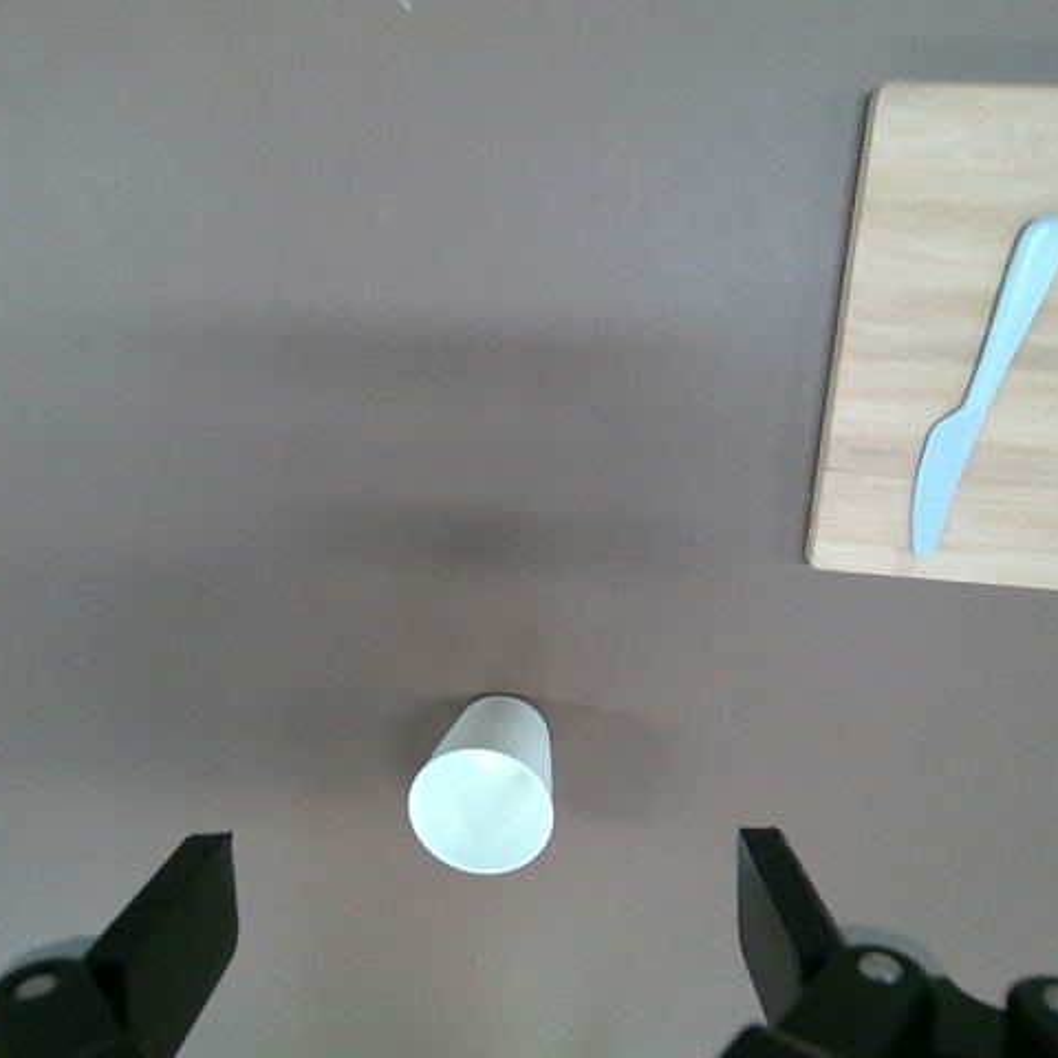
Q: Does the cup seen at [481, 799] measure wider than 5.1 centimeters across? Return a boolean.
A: true
